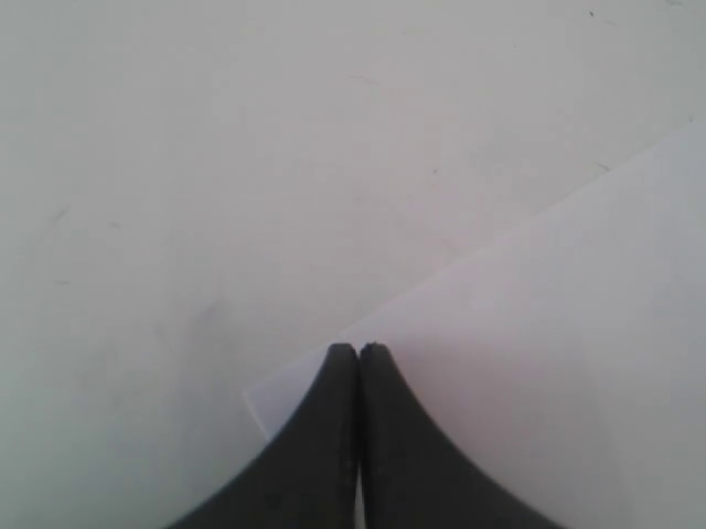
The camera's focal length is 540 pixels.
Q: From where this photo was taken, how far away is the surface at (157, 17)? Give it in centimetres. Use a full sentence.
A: In this image, the depth of the surface at (157, 17) is roughly 15.1 centimetres.
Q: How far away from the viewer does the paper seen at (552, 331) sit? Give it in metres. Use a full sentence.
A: From where the picture was taken, the paper seen at (552, 331) is about 0.170 metres away.
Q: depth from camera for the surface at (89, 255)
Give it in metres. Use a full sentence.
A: Looking through the camera, the surface at (89, 255) is about 0.117 metres away.
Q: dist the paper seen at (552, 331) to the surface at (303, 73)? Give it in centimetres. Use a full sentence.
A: Measured point to point, the paper seen at (552, 331) and the surface at (303, 73) are 11.1 centimetres apart.
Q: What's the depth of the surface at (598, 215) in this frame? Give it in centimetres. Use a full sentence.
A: The range from the camera to the surface at (598, 215) is 20.6 centimetres.
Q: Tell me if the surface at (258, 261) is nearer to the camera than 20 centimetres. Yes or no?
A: Yes
